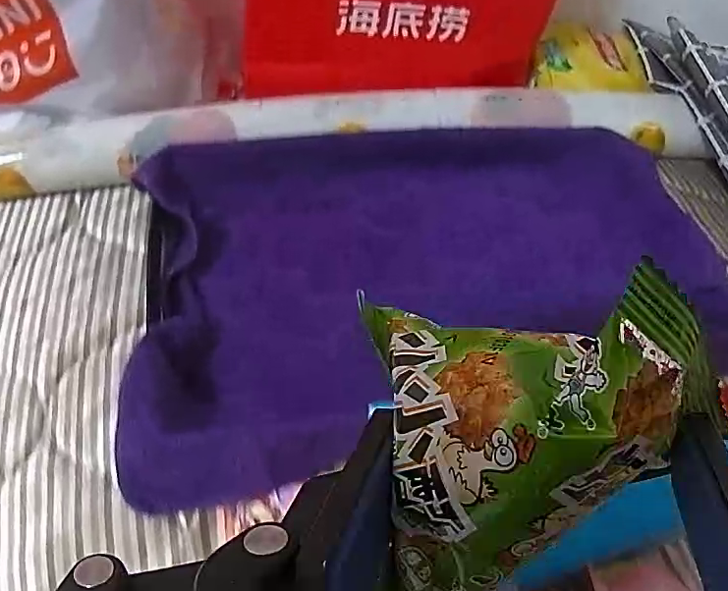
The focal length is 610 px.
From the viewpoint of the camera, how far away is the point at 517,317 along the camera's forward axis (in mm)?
339

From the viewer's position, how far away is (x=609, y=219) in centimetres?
39.8

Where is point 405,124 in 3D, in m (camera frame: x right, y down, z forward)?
(0.025, -0.116, 0.400)

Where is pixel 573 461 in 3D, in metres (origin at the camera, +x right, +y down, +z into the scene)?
(0.032, 0.026, 0.088)

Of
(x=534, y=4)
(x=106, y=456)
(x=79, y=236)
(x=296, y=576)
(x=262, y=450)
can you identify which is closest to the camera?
(x=296, y=576)

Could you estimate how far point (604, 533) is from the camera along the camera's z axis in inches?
7.87

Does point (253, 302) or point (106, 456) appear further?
point (253, 302)

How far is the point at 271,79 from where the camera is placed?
0.428 metres

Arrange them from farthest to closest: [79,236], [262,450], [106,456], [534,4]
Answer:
1. [534,4]
2. [79,236]
3. [106,456]
4. [262,450]

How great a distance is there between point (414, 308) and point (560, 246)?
114 mm

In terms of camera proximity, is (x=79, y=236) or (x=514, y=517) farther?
(x=79, y=236)

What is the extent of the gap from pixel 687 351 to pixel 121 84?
38.6cm

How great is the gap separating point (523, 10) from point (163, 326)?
329 mm

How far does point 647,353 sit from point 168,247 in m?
0.287

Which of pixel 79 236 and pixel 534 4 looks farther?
pixel 534 4

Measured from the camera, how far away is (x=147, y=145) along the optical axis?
0.368m

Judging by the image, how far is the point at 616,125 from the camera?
1.426 feet

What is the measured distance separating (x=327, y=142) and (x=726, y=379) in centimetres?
29.7

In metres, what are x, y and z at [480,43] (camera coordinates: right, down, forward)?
(0.080, -0.189, 0.421)

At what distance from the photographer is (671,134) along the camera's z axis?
45.0 centimetres

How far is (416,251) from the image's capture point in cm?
36.9

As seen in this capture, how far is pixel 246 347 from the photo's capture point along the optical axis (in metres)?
0.315
